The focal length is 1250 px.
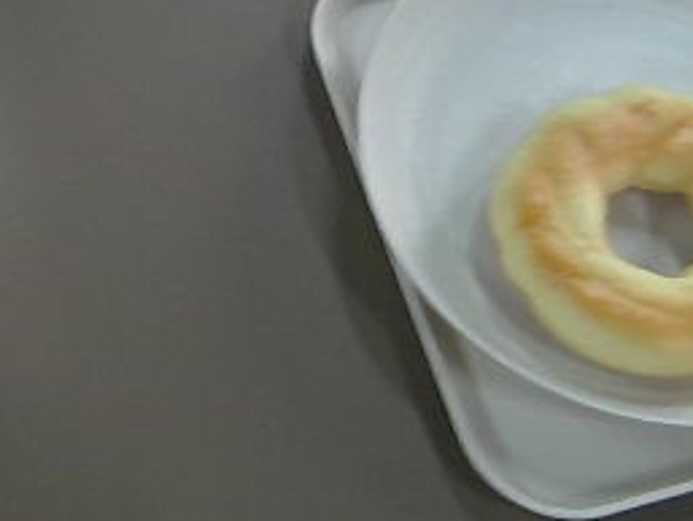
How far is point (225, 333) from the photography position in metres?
0.441

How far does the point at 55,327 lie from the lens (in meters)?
0.436

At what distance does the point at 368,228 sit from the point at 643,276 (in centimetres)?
9.5

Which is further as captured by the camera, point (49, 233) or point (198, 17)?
point (198, 17)

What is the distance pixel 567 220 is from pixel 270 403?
0.118 metres

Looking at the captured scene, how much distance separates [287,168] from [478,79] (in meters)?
0.081

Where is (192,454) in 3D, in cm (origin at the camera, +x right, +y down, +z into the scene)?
(-5.2, 6.6, 42.4)

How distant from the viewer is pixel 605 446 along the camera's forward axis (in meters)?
0.437

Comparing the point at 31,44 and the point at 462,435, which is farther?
the point at 31,44

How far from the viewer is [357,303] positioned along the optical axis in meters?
0.450

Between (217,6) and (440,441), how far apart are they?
0.190m

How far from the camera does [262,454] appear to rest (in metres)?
0.426

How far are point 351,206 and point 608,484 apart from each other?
128 mm

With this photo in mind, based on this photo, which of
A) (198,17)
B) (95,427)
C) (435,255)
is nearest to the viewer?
(95,427)

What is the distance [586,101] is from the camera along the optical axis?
460 mm

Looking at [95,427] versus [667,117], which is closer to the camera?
[95,427]

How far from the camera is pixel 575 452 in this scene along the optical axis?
43.6 cm

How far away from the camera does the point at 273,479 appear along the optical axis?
423 mm

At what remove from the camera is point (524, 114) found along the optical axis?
0.482m

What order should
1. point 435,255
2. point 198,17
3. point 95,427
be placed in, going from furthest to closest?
point 198,17 > point 435,255 > point 95,427

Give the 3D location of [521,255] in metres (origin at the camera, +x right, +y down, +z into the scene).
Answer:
(0.058, -0.002, 0.434)

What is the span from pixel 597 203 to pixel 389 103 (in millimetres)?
81

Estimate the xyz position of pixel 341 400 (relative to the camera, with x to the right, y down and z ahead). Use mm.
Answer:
(-2, 48, 436)
